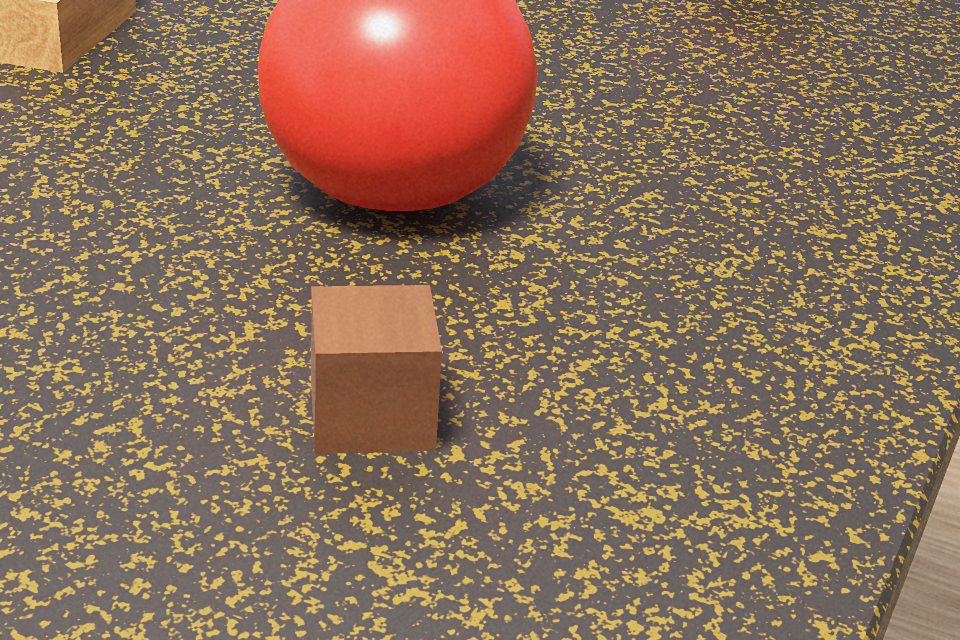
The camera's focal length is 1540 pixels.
The block at 374,369 less wide than 1 cm? Return a boolean. False
